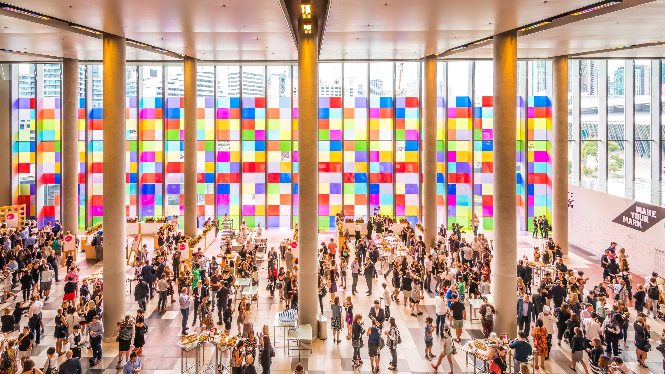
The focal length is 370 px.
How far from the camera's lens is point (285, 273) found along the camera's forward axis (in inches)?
460

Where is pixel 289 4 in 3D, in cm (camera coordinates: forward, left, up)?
(1005, 117, 498)

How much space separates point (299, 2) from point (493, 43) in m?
6.86

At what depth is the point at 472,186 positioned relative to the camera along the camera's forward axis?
68.8ft

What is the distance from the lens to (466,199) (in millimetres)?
21109

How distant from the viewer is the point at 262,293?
41.1ft

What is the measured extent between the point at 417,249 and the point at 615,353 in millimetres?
6720

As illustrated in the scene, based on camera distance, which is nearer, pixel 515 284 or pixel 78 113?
pixel 515 284

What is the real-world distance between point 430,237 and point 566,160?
688 cm

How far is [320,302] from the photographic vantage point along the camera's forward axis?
10.9 meters

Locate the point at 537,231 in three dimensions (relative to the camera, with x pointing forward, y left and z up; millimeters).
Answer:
(19984, -11125, -2394)

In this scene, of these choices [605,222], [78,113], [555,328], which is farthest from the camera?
[78,113]

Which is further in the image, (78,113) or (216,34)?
(78,113)

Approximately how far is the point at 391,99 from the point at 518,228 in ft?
34.3

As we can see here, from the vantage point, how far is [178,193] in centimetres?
2131

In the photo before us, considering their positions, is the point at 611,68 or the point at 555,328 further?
the point at 611,68

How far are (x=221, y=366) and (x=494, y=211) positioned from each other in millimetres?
8265

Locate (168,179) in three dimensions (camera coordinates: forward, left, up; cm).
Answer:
(2123, 949, 40)

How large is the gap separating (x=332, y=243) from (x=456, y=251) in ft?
16.5

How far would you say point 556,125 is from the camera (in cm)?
1641

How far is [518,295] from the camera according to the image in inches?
435

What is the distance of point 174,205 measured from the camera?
2136 centimetres

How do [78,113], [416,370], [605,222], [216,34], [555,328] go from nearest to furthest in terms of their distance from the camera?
[416,370] → [555,328] → [216,34] → [605,222] → [78,113]
